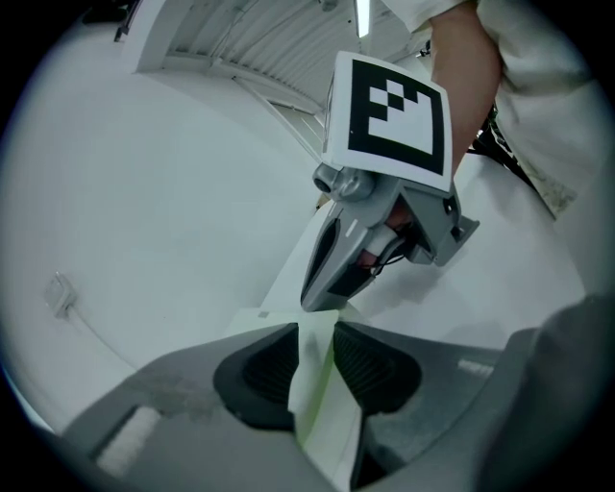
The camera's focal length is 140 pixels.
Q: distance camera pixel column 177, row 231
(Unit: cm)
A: 36.1 cm from the camera.
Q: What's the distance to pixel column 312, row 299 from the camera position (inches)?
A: About 5.3 in.
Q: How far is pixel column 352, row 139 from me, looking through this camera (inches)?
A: About 2.6 in from the camera.
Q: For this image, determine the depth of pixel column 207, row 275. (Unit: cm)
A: 39.1 cm, roughly.
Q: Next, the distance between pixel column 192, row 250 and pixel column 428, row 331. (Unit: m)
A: Best guess: 0.589 m.
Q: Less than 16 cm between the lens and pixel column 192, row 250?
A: No.
